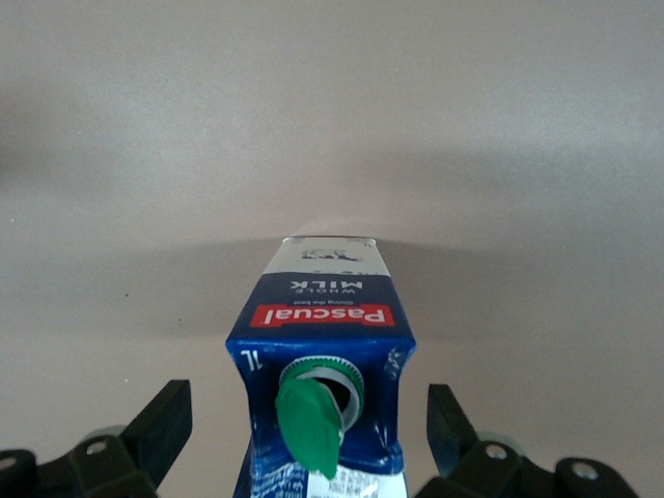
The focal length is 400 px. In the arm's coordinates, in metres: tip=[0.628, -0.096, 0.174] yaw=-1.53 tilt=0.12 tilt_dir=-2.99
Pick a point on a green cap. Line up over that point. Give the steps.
Green cap: at (307, 412)
Spot straight below the gripper: (310, 405)
Error right in the image ~ 0.002 m
Error up in the image ~ 0.016 m
Image right, in the arm's axes = (cos(yaw), sin(yaw)) = (cos(-1.53), sin(-1.53)) = (0.041, -0.999)
Image up, in the arm's axes = (-sin(yaw), cos(yaw)) = (0.999, 0.041)
Move = error right * image right + error up * image up = 0.002 * (0.041, -0.999) + 0.016 * (0.999, 0.041) = (0.016, -0.001) m
Target = tip + move = (0.628, -0.096) + (0.016, -0.001) = (0.644, -0.097) m
Length of the move = sqrt(0.016**2 + (-0.001)**2) = 0.016 m
Lined up before the move (within 0.02 m)? 0.016 < 0.02, so yes
